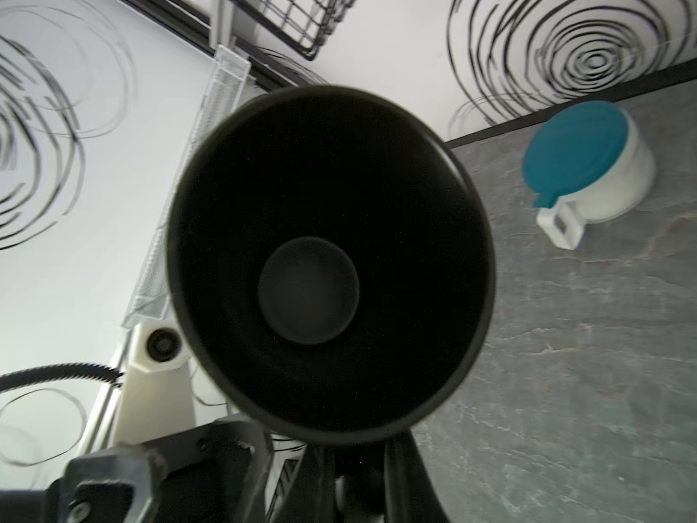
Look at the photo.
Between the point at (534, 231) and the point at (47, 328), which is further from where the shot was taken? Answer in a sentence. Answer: The point at (47, 328) is more distant.
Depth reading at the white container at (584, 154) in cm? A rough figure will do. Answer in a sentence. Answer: It's 25 cm away.
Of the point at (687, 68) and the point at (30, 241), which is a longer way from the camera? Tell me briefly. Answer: the point at (30, 241)
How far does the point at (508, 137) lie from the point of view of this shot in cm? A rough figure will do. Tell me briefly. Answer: 43 cm from the camera.
